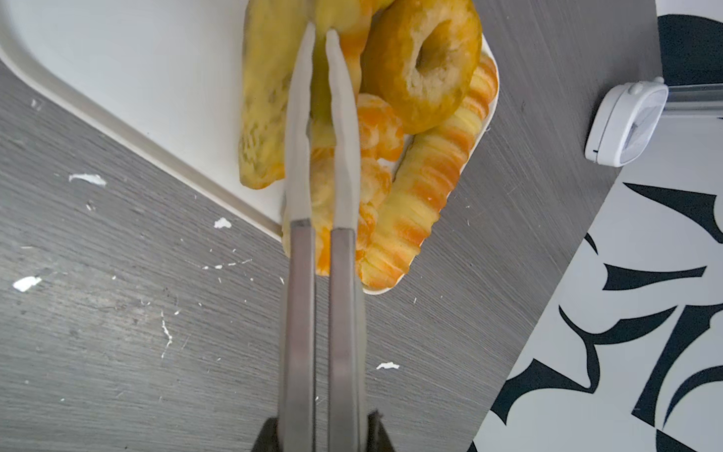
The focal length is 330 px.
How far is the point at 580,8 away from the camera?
1.312ft

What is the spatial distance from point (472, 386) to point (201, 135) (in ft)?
1.52

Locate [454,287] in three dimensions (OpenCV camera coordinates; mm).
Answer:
(102, 67, 392)

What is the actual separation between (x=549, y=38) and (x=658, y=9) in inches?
12.02

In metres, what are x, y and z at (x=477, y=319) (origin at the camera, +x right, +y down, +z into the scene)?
(0.146, 0.114, 0.444)

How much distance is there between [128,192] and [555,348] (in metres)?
0.64

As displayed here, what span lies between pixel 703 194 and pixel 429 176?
1.782 feet

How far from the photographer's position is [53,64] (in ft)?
0.47

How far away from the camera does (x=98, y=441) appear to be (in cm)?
19.2

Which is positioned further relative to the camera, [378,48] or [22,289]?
[378,48]

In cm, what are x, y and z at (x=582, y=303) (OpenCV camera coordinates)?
(36.1, 12.2, 59.7)

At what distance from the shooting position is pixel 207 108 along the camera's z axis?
0.19m

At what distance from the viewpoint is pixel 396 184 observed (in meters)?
0.28

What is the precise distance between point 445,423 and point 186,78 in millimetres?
486

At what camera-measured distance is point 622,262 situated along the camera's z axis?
1.939ft

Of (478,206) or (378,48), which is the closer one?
(378,48)

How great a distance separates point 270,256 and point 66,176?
0.13 metres

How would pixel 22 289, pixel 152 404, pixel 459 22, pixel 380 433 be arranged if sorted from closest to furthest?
pixel 380 433 < pixel 22 289 < pixel 152 404 < pixel 459 22

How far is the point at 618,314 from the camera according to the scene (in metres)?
0.56

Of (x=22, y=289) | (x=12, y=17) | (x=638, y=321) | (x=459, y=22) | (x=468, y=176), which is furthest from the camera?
(x=638, y=321)

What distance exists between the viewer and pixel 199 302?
0.701 ft

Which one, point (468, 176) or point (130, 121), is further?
point (468, 176)

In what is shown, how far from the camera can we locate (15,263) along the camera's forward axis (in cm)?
14.9
